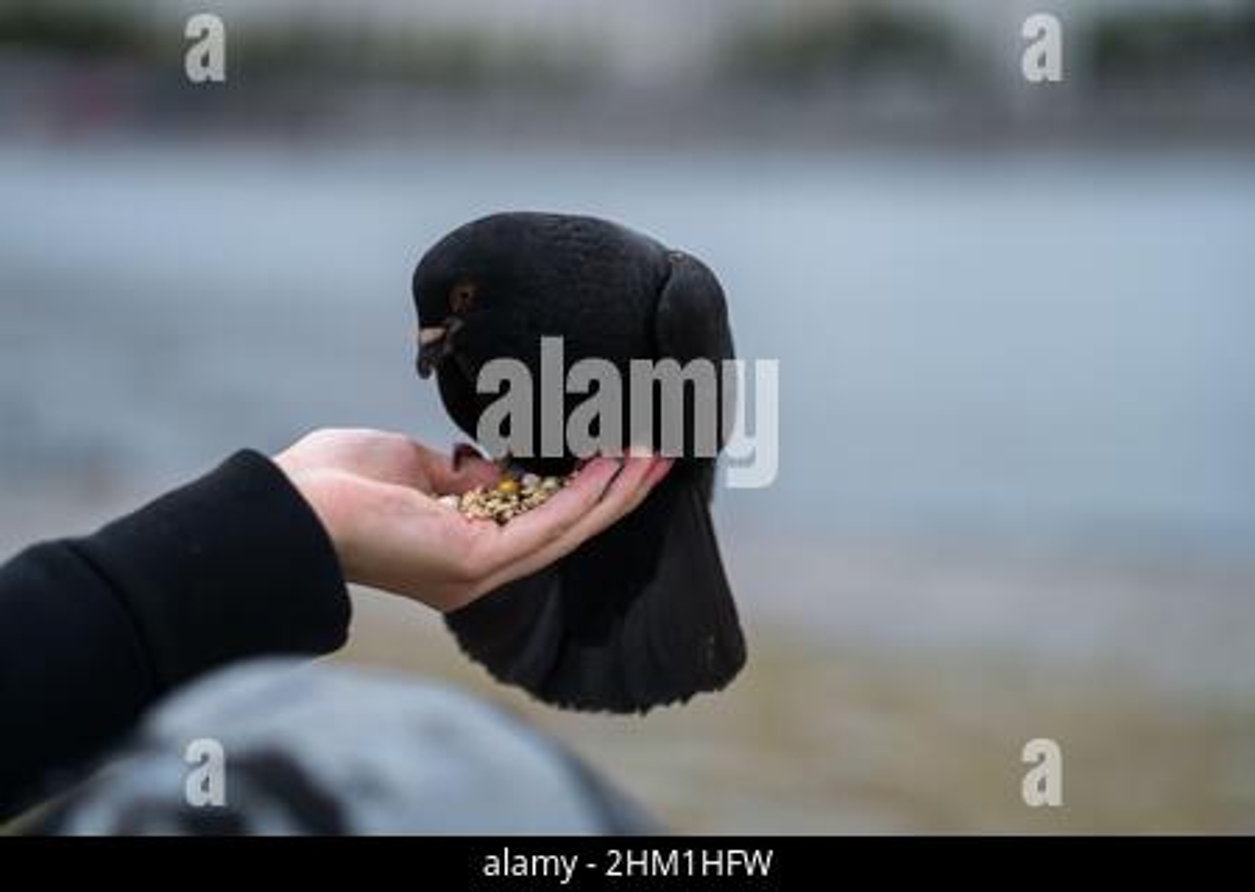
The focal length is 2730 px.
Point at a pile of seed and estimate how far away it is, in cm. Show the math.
Position in the image: (506, 497)
Endpoints: (444, 503), (567, 480)
Apparent span = sqrt((567 - 444)^2 + (503 - 480)^2) = 125 px
Physical span: about 5.2 cm
Depth = focal length * physical span / apparent span = 2730 * 5.2 / 125 = 113.6 cm
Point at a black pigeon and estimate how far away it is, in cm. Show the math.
Position in the image: (653, 553)
Endpoints: (531, 213), (642, 709)
Apparent span = sqrt((642 - 531)^2 + (709 - 213)^2) = 508 px
Physical span: about 22.6 cm
Depth = focal length * physical span / apparent span = 2730 * 22.6 / 508 = 121.5 cm
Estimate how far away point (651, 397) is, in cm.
118.0
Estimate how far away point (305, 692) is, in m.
1.706
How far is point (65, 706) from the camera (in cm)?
96.1
